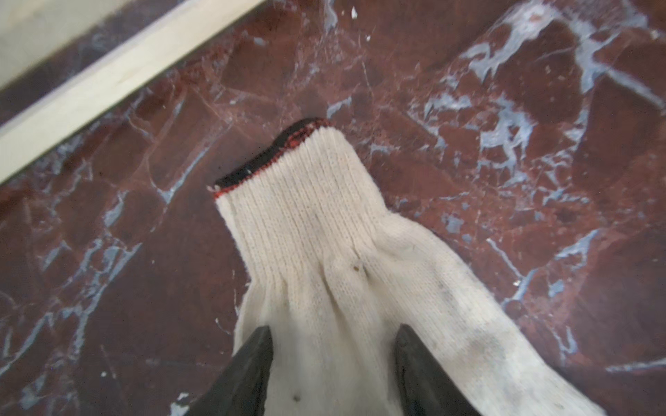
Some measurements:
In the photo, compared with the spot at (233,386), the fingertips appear higher.
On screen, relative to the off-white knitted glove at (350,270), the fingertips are lower.
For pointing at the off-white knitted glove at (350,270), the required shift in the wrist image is up.
